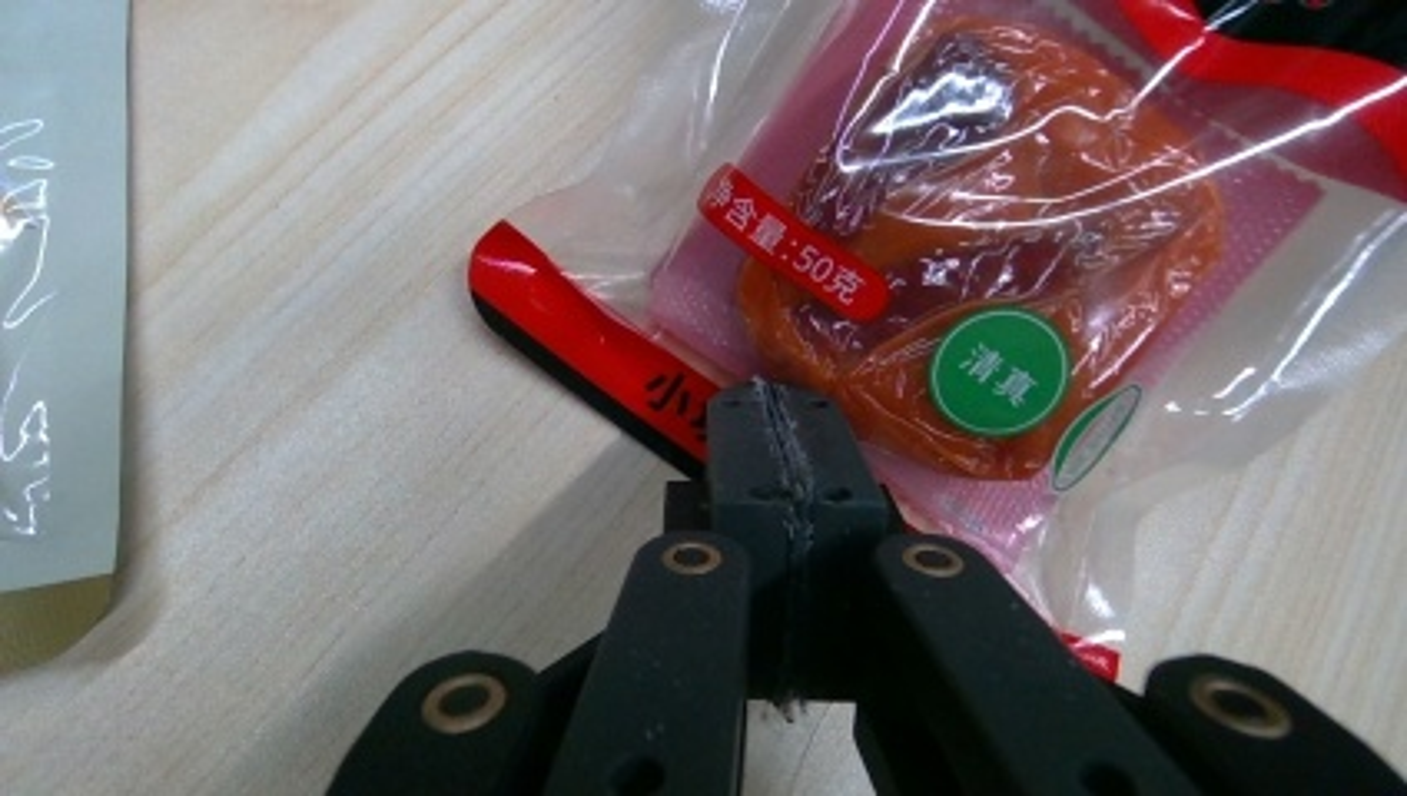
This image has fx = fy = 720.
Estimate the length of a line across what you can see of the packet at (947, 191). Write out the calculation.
Physical size ≈ 14.5 cm
Edge pixels: (673, 57), (1341, 383)
Size in pixels = √((1341 − 673)² + (383 − 57)²) = 743 px
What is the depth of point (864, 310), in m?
0.086
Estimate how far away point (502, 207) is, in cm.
12.1
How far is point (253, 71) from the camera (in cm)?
12.0
